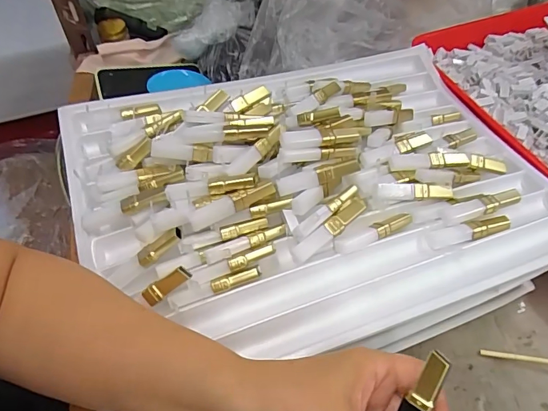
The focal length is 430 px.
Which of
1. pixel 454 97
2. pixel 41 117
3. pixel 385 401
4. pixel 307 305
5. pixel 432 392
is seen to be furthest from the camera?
pixel 41 117

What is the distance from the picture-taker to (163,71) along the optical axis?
61.9cm

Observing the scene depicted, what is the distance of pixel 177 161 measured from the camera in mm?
382

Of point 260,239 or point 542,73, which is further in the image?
point 542,73

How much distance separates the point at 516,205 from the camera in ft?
1.241

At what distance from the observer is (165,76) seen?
2.016 feet

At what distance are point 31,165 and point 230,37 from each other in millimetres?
513

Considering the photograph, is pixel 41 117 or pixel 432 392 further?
pixel 41 117

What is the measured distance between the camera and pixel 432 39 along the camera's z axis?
571 mm

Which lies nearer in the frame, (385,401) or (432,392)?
(432,392)

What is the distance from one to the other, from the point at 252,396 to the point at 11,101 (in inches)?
33.76

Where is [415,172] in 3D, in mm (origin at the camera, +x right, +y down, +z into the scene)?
(131, -31, 392)

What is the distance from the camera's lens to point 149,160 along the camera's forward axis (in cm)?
39.2

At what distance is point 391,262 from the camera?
34.8cm

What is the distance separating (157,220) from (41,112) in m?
0.666

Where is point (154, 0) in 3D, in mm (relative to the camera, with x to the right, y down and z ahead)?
(-196, -339, 704)

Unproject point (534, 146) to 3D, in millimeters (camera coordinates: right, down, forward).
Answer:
(274, -62, 446)

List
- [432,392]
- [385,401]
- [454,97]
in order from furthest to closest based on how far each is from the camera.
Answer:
[454,97]
[385,401]
[432,392]

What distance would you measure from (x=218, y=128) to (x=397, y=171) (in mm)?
169

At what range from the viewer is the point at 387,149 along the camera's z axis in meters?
0.404

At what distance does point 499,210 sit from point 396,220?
0.303 feet

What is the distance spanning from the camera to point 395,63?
0.522 meters

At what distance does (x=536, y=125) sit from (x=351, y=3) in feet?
0.944
